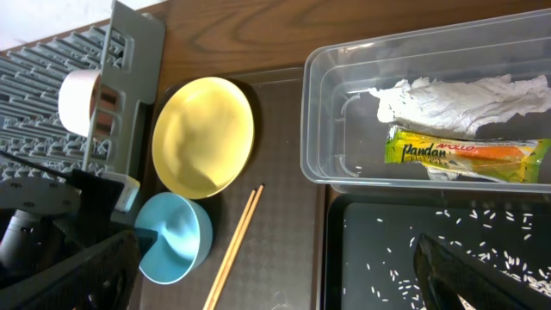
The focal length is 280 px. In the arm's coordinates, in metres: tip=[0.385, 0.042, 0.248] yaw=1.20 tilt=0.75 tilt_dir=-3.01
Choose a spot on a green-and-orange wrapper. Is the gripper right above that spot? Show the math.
Green-and-orange wrapper: pixel (466, 152)
Going straight down, the gripper lands at: (364, 226)
Gap right in the picture ≈ 0.104 m
Gap up in the picture ≈ 0.074 m
Picture right, in the arm's axes = (cos(yaw), sin(yaw)) = (cos(1.20), sin(1.20)) = (0.362, 0.932)
Picture up, in the arm's axes = (-sin(yaw), cos(yaw)) = (-0.932, 0.362)
Move = gap right · picture right + gap up · picture up = 0.104 · (0.362, 0.932) + 0.074 · (-0.932, 0.362) = (-0.031, 0.124) m
Goal = tip + move = (0.385, 0.042) + (-0.031, 0.124) = (0.354, 0.166) m
Length of the move = √((-0.031)² + 0.124²) = 0.128 m
Lined up (within 0.02 m)? 0.128 ≥ 0.02, so no
